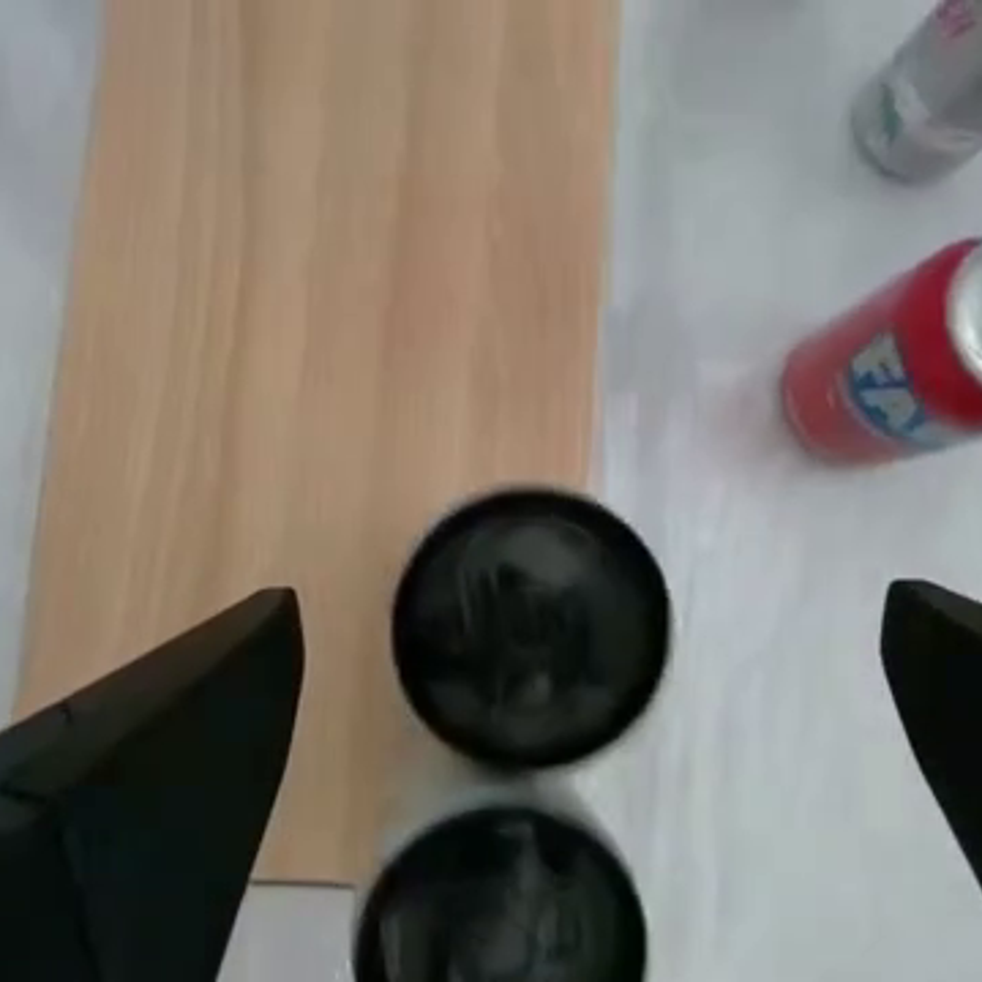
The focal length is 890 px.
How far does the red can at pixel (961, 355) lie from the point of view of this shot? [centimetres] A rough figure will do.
27 centimetres
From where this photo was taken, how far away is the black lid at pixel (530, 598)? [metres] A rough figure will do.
0.17 metres
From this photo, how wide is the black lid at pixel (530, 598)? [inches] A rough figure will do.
2 inches
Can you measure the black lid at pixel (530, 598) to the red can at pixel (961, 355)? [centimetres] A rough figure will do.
18 centimetres
